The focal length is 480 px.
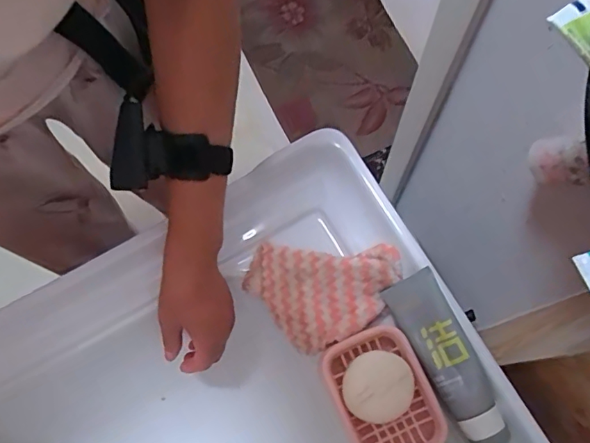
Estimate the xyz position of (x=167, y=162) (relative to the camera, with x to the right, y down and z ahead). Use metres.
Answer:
(-0.103, -0.045, 0.417)

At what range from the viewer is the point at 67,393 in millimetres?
567

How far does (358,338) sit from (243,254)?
169 mm

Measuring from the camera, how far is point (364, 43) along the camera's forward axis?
58.29 inches

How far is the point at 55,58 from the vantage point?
1.424 feet

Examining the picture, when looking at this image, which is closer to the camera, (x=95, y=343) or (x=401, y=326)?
(x=401, y=326)

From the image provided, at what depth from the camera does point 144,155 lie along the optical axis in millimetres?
425

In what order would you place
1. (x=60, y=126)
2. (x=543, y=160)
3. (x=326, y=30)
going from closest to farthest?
1. (x=543, y=160)
2. (x=60, y=126)
3. (x=326, y=30)

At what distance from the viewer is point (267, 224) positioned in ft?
1.77

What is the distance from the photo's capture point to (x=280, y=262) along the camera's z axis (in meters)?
0.49

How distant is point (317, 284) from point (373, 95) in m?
1.04

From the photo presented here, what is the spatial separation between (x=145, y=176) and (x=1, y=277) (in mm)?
1100

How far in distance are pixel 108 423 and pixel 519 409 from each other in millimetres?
460

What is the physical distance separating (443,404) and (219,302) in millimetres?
229

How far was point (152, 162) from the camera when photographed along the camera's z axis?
422 mm

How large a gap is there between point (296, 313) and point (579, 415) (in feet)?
0.96

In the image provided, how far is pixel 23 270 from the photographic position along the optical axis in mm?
1312

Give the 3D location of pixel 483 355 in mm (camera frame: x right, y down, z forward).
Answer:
(172, 123, 415)

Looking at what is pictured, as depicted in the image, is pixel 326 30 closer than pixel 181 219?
No

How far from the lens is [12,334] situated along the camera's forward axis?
0.57 metres

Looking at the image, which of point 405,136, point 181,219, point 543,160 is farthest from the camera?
point 405,136

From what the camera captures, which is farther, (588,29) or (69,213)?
(69,213)

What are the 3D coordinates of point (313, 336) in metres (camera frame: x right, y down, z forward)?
(0.019, 0.116, 0.468)
